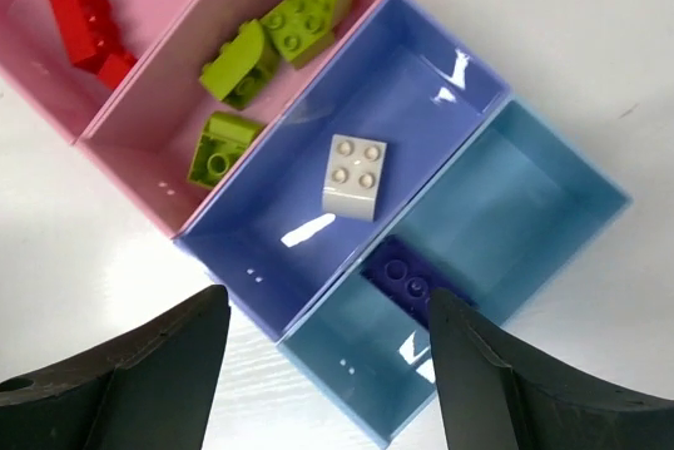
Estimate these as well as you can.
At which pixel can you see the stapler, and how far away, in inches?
No stapler in view, so I can't say.

Give the pixel coordinates of a beige brick.
(353, 178)

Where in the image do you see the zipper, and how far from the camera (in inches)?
I'd need a view that shows the zipper, and this one doesn't.

Distance between end-effector fingertips and the purple brick?
From the fingertips, the distance to the purple brick comes to 6.2 inches.

